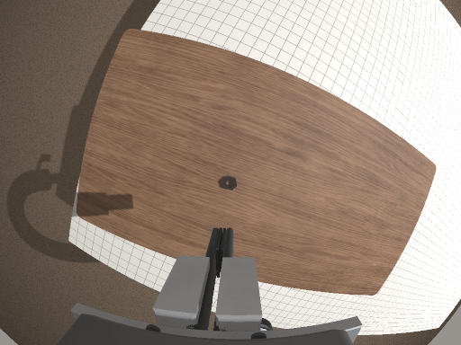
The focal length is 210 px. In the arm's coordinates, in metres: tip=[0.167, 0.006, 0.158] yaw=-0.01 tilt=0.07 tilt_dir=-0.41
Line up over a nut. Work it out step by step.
Nut: pixel (230, 187)
Going straight down, the gripper lands at: (223, 190)
Error right in the image ≈ 0.009 m
Error up in the image ≈ 0.005 m
Image right, in the arm's axes = (cos(yaw), sin(yaw)) = (cos(-0.01), sin(-0.01)) = (1.000, -0.010)
Image up, in the arm's axes = (-sin(yaw), cos(yaw)) = (0.010, 1.000)
Move = error right × image right + error up × image up = 0.009 × (1.000, -0.010) + 0.005 × (0.010, 1.000) = (0.009, 0.005) m
Target = tip + move = (0.167, 0.006) + (0.009, 0.005) = (0.176, 0.011) m
Length of the move = √(0.009² + 0.005²) = 0.010 m
Lined up before moving (within 0.02 m)? 0.010 < 0.02, so yes
